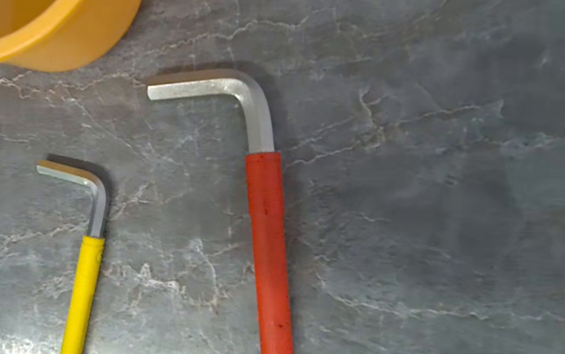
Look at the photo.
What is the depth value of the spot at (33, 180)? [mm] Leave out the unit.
193
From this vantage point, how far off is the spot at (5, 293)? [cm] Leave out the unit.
19.2
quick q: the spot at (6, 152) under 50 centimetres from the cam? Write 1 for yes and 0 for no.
1
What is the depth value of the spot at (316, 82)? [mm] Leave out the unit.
197
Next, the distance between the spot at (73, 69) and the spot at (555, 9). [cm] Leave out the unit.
19.3
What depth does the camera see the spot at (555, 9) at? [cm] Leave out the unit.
20.0
